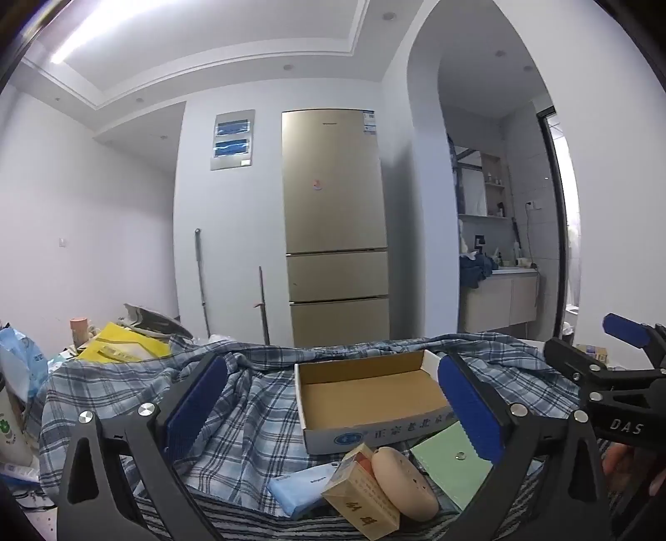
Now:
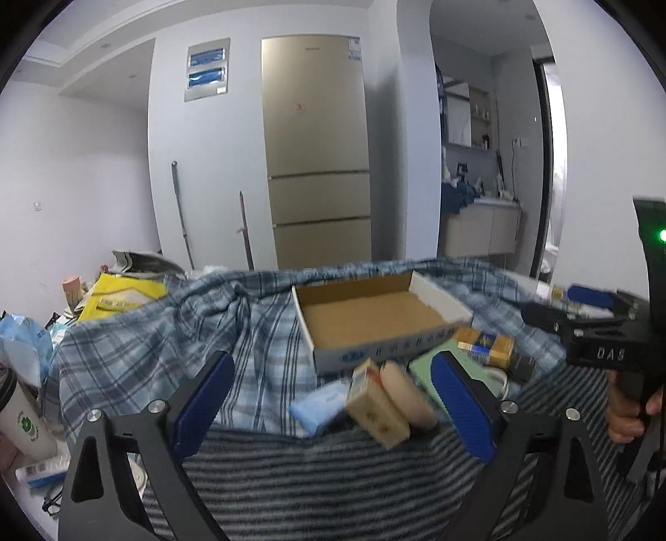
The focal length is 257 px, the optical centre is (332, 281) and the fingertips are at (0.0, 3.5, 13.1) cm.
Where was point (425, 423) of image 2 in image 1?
[420, 513]
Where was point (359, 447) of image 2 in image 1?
[337, 536]
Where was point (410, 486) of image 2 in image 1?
out of view
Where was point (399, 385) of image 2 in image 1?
[392, 472]
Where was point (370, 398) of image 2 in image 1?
[352, 488]
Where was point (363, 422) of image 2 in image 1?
[343, 512]
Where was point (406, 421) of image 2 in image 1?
[397, 511]
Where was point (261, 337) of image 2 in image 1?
[257, 410]
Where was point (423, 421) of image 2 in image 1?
[418, 511]
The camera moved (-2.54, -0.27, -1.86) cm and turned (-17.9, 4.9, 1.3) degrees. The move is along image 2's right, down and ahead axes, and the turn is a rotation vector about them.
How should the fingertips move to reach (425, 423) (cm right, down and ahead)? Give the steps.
Same point in image 1: (420, 513)
Lens distortion: too large to triangulate
Estimated depth: about 18.1 cm
Right of the camera: about 7.8 cm
Down from the camera: about 12.0 cm
Offset = (right, down, depth) - fingertips = (7.8, 12.0, 18.1) - (0.0, 3.5, 13.1) = (7.8, 8.5, 5.0) cm
Between the fingers? no
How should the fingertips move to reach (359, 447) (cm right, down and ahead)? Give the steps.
Same point in image 1: (337, 536)
Lens distortion: noticeable, but triangulation still works here
Corrected for the turn = (337, 536) rotated by (17.9, -4.9, -1.3) degrees = (320, 411)
Disparity in x = 320 - 359 = -39 px
Pixels from centre = 320 - 332 = -12 px
Depth = (focal length * move right - pixels from centre * move ahead) / disparity = (257 * (-2.54) - (-12) * (-1.86)) / (-39) = (-652.78 - 22.32) / (-39) = -675.1 / (-39) = 17.3 cm
Right of the camera: about 2.1 cm
Down from the camera: about 13.3 cm
Offset = (right, down, depth) - fingertips = (2.1, 13.3, 17.3) - (0.0, 3.5, 13.1) = (2.1, 9.8, 4.2) cm
Between the fingers? no
